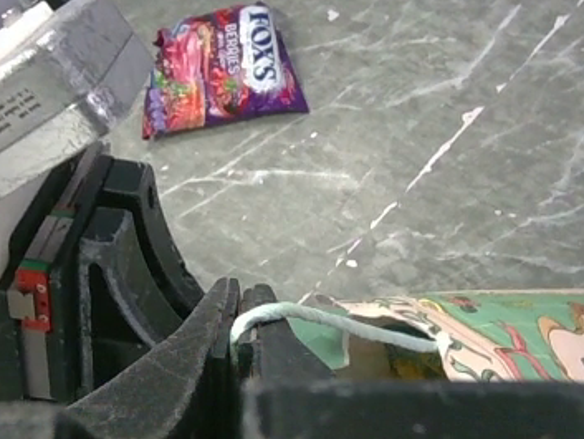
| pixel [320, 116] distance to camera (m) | 0.59 |
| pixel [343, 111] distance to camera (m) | 0.59 |
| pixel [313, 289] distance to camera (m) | 0.53 |
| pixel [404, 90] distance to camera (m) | 0.58 |
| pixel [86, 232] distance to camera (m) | 0.18 |
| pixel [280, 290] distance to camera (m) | 0.54 |
